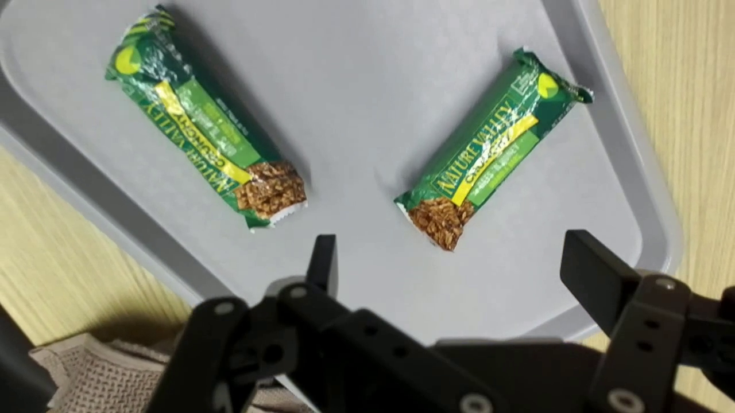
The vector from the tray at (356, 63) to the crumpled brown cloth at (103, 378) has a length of 251 millimeters.
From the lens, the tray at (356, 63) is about 239 millimeters away.
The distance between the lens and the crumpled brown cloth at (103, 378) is 266 millimeters.
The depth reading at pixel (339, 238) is 289 millimeters.
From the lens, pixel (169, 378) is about 82 millimeters away.
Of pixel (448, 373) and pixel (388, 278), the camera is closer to pixel (448, 373).
